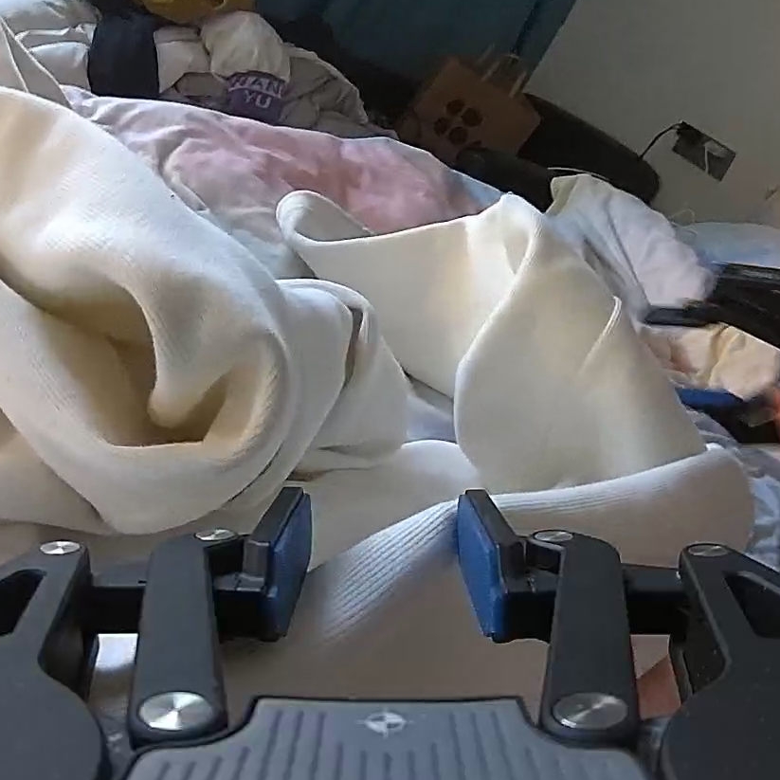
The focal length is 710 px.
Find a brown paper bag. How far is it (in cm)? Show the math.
Location: (471, 105)
Edges: (401, 120), (524, 97)
Span in pixels = √((524 - 401)² + (120 - 97)²) = 125 px
True span ≈ 32.4 cm
Depth = focal length × true span / span in pixels = 710 × 32.4 / 125 = 184.0 cm
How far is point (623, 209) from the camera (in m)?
0.974
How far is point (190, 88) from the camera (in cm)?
108.4
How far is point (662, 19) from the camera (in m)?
1.786
